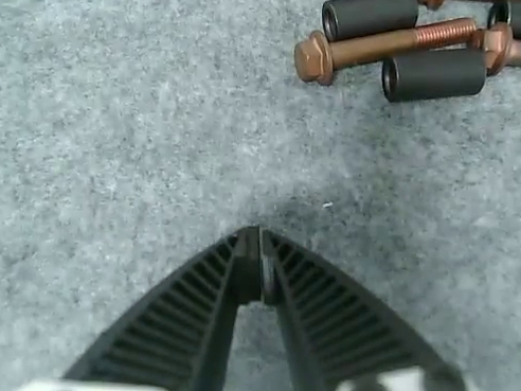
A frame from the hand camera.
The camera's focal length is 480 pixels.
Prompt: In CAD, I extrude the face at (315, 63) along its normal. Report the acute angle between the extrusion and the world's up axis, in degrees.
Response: 36

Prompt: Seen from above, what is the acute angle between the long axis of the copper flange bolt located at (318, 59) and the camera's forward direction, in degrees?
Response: 72

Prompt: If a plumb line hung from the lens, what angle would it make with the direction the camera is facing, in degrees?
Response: 18

